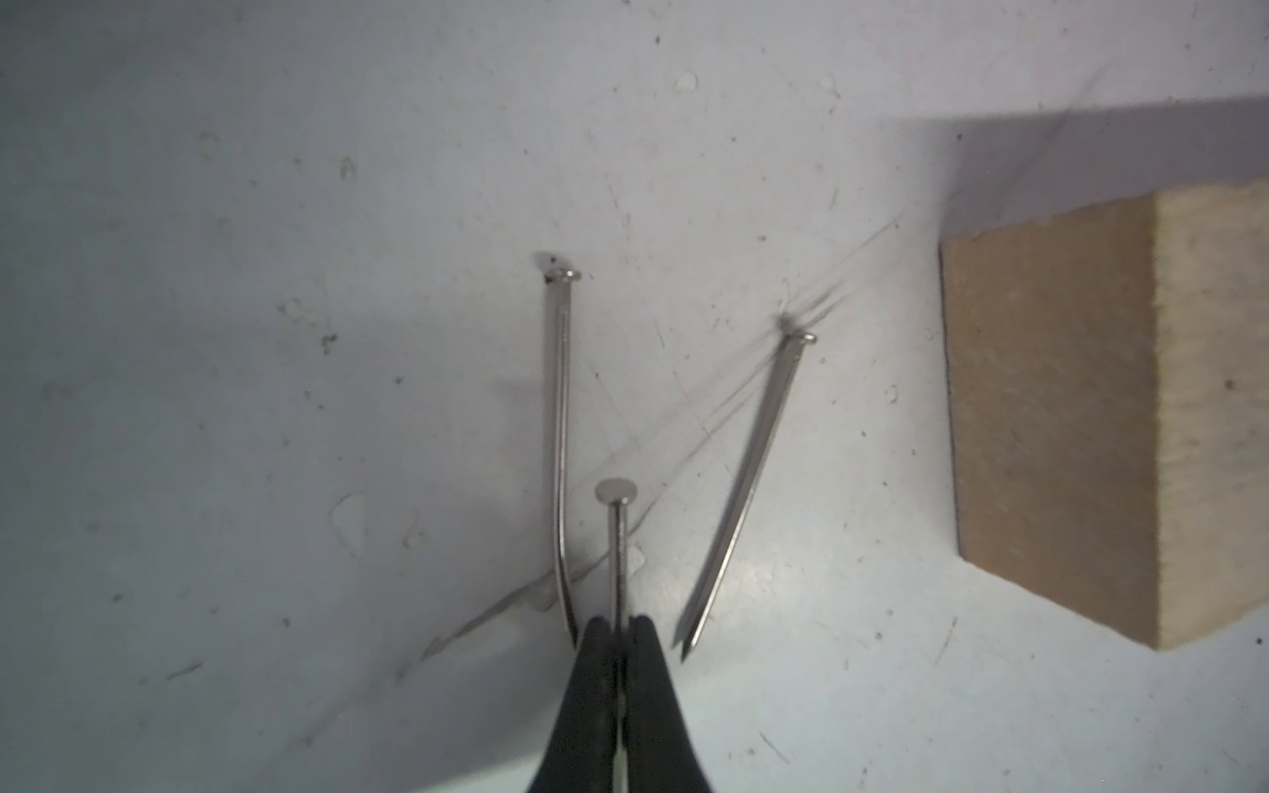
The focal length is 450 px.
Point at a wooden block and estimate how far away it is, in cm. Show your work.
Position in the image: (1108, 304)
Edge pixels: (1104, 204), (1124, 634)
Size in pixels = sqrt((1124 - 1104)**2 + (634 - 204)**2) = 430 px
True size ~ 7.8 cm
Depth = focal length * true size / size in pixels = 450 * 7.8 / 430 = 8.2 cm
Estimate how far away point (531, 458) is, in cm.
9.2
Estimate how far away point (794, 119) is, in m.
0.101
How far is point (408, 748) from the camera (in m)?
0.091
